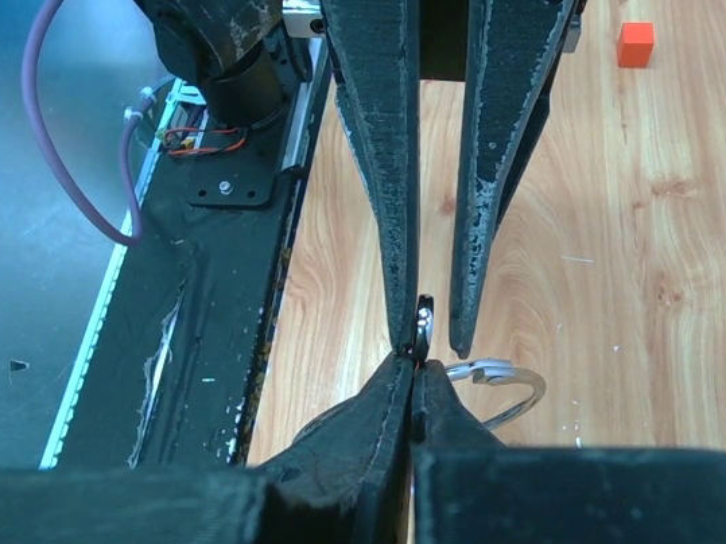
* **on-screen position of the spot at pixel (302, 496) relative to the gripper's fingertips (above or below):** Below
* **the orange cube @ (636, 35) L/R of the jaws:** Right
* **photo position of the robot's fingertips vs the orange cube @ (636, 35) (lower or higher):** Lower
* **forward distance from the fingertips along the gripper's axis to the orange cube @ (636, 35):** 38.9 centimetres
